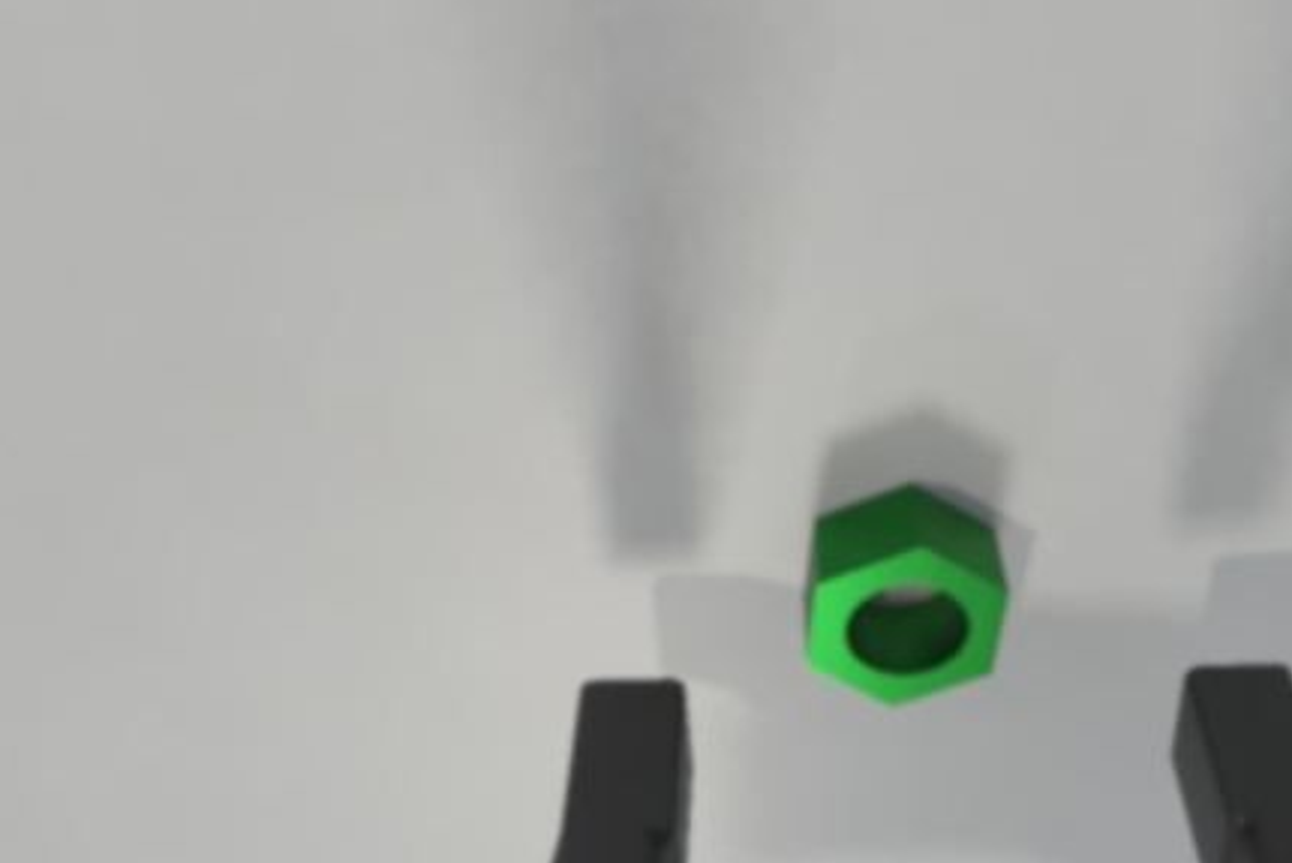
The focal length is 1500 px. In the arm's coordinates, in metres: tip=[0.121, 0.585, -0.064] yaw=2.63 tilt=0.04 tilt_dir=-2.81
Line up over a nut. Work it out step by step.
Nut: pixel (914, 629)
Going straight down, the gripper lands at: (926, 674)
Offset right in the picture ~ 0.000 m
Offset up in the picture ~ 0.000 m
Picture right, in the arm's axes = (cos(yaw), sin(yaw)) = (cos(2.63), sin(2.63)) = (-0.872, 0.490)
Picture up, in the arm's axes = (-sin(yaw), cos(yaw)) = (-0.490, -0.872)
Move = offset right * picture right + offset up * picture up = 0.000 * (-0.872, 0.490) + 0.000 * (-0.490, -0.872) = (0.000, 0.000) m
New position = tip + move = (0.121, 0.585) + (0.000, 0.000) = (0.121, 0.585) m
Length of the move = sqrt(0.000**2 + 0.000**2) = 0.000 m
Lined up already (within 0.02 m)? 0.000 < 0.02, so yes
